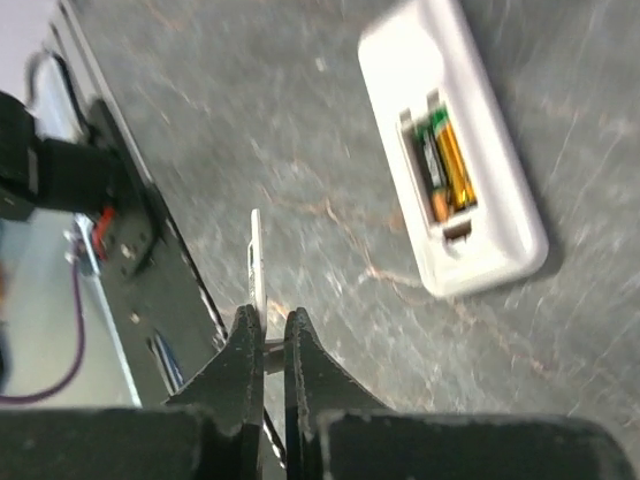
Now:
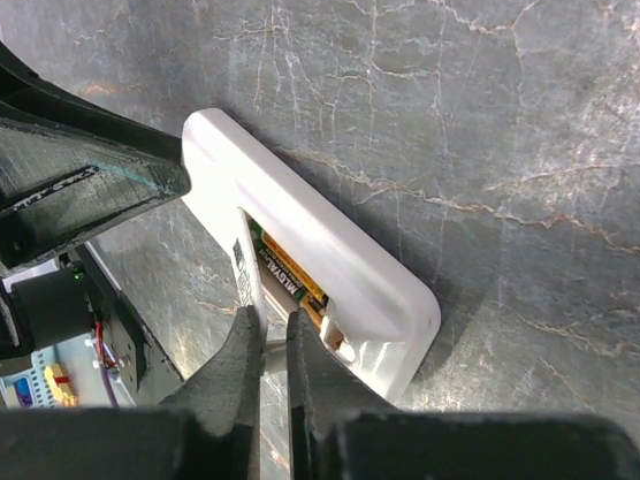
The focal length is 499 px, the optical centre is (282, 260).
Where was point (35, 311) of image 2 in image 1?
[61, 169]
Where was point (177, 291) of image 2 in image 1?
[245, 188]
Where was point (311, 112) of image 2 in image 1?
[513, 42]
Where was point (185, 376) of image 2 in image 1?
[205, 275]
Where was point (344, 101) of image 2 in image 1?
[555, 38]
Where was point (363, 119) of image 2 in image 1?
[568, 54]
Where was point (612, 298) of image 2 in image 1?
out of view
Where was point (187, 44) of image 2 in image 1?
out of view
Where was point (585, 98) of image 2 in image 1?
out of view
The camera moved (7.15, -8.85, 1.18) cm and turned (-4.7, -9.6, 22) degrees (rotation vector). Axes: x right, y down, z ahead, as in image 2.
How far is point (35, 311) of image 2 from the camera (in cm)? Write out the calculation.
Match in image 1: (61, 169)
Lens distortion: small
With the camera's turn undone = (61, 169) rotated by (4.7, 9.6, -22) degrees = (127, 204)
Shift in y = 204 - 311 = -107 px
Pixels from centre = 204 - 260 = -56 px
Depth = (focal length * move down - pixels from centre * move ahead) / shift = (499 * (-8.85) - (-56) * 1.18) / (-107) = (-4416.15 - (-66.08)) / (-107) = -4350.07 / (-107) = 40.7 cm
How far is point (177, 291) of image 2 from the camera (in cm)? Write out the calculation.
Match in image 1: (245, 188)
Lens distortion: small
With the camera's turn undone = (245, 188) rotated by (4.7, 9.6, -22) degrees = (294, 150)
Shift in y = 150 - 291 = -141 px
Pixels from centre = 150 - 260 = -110 px
Depth = (focal length * move down - pixels from centre * move ahead) / shift = (499 * (-8.85) - (-110) * 1.18) / (-141) = (-4416.15 - (-129.8)) / (-141) = -4286.35 / (-141) = 30.4 cm
